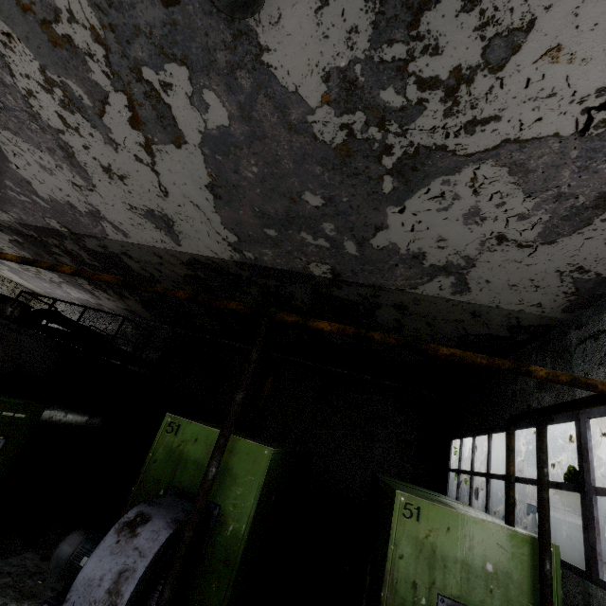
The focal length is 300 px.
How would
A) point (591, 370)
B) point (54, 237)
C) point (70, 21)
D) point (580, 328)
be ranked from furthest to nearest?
point (54, 237) → point (580, 328) → point (591, 370) → point (70, 21)

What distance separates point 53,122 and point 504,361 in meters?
7.80

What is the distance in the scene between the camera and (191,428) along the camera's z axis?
17.0ft

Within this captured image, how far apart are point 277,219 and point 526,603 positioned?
260 inches

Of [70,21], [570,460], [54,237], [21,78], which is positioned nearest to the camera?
[70,21]

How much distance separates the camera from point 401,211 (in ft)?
16.0

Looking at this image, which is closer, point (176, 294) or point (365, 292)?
point (176, 294)

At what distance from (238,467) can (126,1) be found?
20.2ft

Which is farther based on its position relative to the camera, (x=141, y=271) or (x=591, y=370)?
(x=141, y=271)

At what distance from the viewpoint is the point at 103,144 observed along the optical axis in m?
5.47

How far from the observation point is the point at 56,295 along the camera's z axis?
1944 cm

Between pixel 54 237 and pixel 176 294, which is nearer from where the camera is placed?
pixel 176 294

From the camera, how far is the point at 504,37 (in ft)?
8.90

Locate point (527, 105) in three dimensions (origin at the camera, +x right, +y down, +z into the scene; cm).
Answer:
(231, -203, 312)

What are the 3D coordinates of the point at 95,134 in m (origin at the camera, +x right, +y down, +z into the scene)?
(-3.64, -2.95, 5.31)

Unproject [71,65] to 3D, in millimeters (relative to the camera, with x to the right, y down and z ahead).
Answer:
(-3226, -3306, 4223)

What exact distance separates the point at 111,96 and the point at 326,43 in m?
3.39

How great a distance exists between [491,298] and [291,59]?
5627 mm

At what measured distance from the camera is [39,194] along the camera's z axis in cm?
788

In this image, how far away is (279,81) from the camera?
3.61 meters

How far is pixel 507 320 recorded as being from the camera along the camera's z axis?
6848mm

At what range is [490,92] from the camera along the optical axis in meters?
3.11

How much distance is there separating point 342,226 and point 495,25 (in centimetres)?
327
